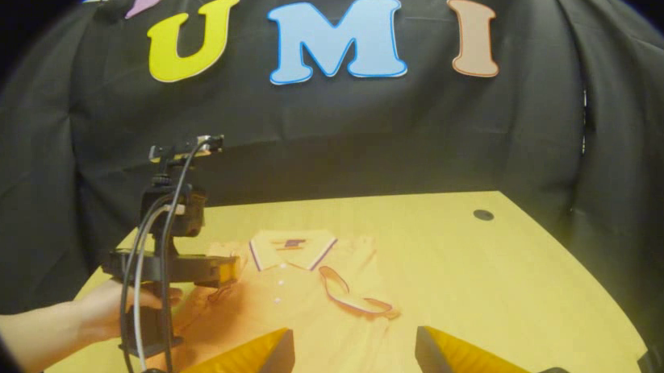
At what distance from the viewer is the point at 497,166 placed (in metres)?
0.666

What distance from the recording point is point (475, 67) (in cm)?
56.2

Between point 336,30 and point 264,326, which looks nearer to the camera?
point 264,326

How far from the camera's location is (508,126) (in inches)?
24.36

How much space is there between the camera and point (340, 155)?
684mm

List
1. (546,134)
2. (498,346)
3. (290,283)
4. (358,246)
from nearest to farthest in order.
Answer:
(498,346)
(290,283)
(358,246)
(546,134)

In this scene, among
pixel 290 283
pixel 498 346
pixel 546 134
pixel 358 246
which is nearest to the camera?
pixel 498 346

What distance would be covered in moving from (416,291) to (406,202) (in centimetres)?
31.8

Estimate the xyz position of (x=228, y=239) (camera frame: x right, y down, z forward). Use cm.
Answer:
(-22.9, 12.5, 52.2)

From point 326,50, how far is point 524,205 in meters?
0.769

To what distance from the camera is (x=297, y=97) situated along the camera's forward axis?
0.638 metres

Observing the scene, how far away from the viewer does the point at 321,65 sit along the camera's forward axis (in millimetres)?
608

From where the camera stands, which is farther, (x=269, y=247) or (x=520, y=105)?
(x=520, y=105)

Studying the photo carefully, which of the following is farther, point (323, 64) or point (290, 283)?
point (323, 64)

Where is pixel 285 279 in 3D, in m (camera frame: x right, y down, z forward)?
(-0.080, 0.173, 0.395)

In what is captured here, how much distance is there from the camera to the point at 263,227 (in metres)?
0.563

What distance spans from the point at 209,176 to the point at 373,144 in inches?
18.83

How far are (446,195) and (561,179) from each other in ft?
1.313

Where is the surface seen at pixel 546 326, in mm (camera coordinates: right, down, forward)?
(325, 227, 228)

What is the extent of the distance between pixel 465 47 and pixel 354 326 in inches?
30.63

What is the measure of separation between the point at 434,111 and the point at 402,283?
515 millimetres

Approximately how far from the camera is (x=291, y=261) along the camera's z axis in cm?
43.7

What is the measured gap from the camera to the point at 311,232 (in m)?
0.514
